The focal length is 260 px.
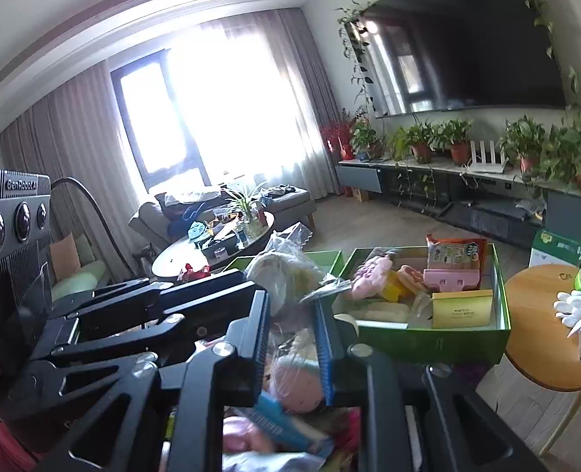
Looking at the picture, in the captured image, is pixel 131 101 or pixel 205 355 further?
pixel 131 101

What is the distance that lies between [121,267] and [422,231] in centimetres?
282.7

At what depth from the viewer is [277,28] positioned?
2.24m

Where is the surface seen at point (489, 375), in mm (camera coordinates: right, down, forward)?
(254, 180, 226)

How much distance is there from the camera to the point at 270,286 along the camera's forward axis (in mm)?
128

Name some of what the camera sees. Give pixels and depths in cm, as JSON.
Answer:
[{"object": "filled green box", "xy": [497, 296], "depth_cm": 29.6}, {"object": "yellow carton", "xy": [461, 307], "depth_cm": 31.2}]

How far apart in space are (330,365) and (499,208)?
5.321ft

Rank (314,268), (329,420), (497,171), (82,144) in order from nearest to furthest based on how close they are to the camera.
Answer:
(314,268) < (329,420) < (497,171) < (82,144)

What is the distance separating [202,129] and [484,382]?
2.80 meters

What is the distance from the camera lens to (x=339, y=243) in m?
1.89

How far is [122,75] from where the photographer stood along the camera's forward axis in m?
1.95

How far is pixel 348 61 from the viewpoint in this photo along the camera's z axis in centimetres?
201.1

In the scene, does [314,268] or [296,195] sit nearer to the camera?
[314,268]

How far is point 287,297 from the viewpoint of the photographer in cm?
12.0

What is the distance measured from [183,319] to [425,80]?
1.93 m

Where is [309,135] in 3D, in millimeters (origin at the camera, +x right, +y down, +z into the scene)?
(209, -1091, 2700)

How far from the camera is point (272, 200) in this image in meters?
2.06

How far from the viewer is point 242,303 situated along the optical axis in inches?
4.64
